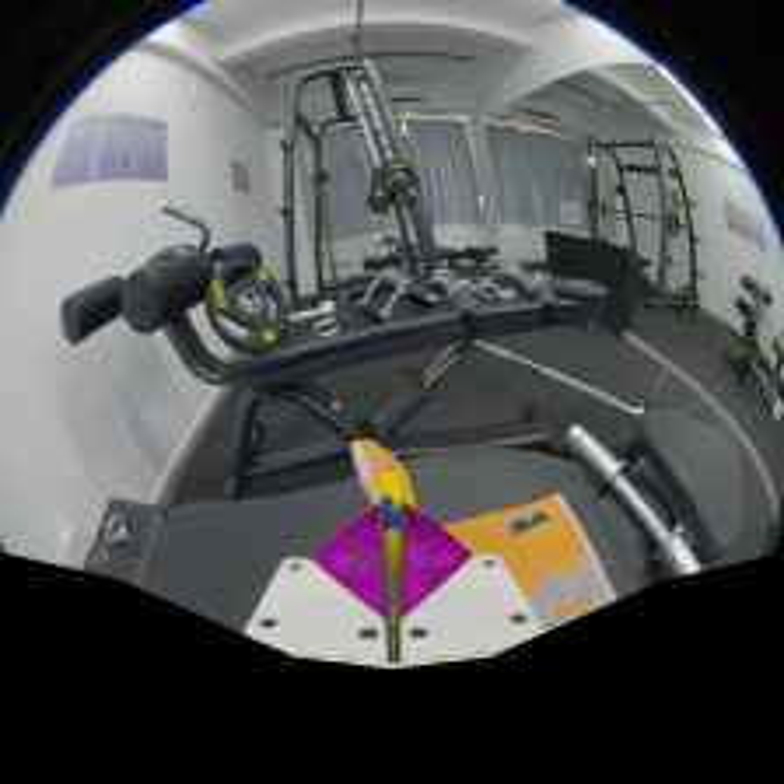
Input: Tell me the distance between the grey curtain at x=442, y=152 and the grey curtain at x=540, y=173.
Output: 1709 mm
